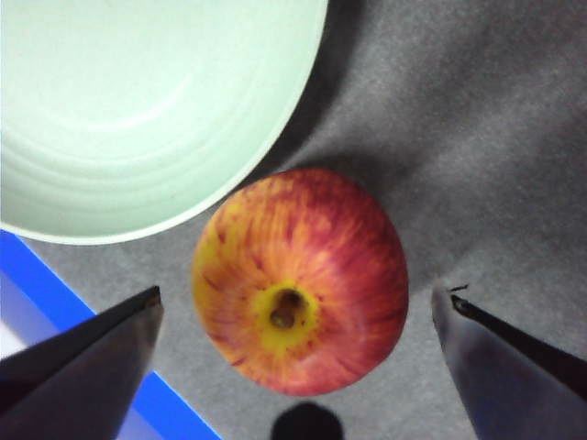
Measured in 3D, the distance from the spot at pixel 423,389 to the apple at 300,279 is 11.2 centimeters.
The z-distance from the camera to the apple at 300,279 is 11.4 centimeters.
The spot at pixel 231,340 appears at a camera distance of 12.4 centimeters.
